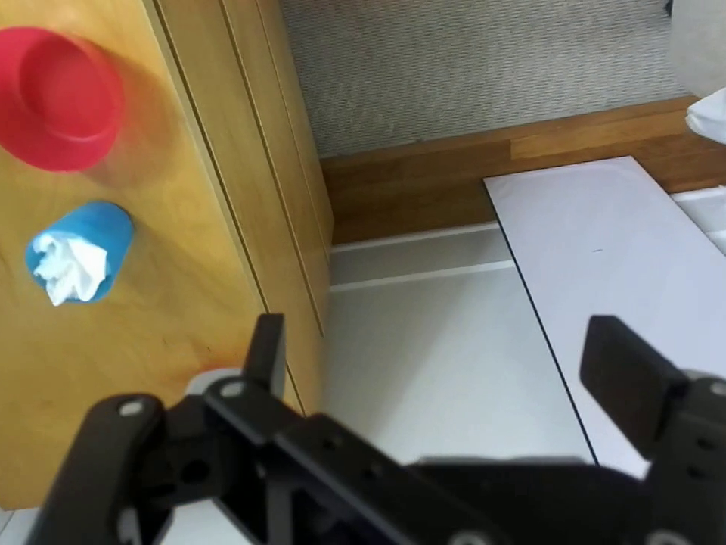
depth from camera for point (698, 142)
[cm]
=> That's 130.4 centimetres.
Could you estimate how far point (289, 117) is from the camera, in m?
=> Maybe 0.983 metres.
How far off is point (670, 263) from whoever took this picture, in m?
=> Estimated at 1.004 metres.
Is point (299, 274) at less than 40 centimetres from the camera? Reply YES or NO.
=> NO
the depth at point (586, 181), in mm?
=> About 1260 millimetres from the camera.
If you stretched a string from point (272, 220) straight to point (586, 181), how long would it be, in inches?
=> I'd say 32.2 inches.
